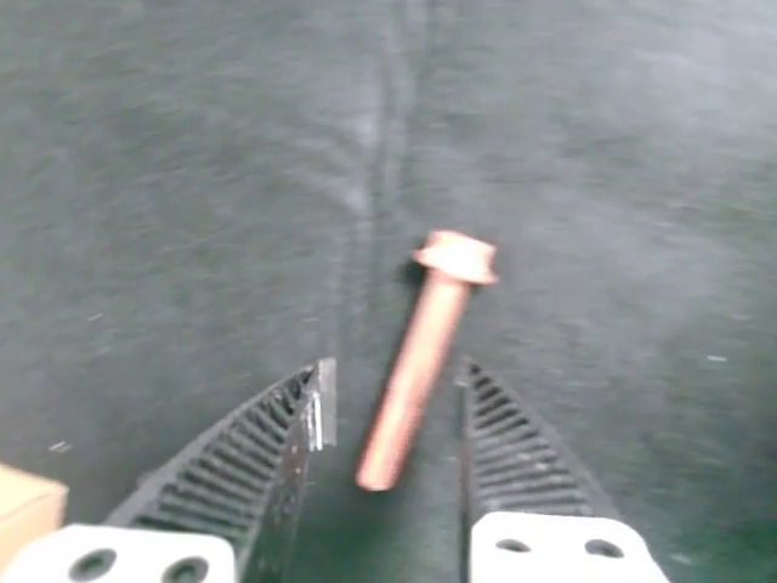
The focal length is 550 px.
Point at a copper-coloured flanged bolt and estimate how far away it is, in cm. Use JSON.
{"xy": [426, 352], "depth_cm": 14.9}
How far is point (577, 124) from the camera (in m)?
0.140
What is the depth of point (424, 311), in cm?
14.9
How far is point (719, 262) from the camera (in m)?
0.136
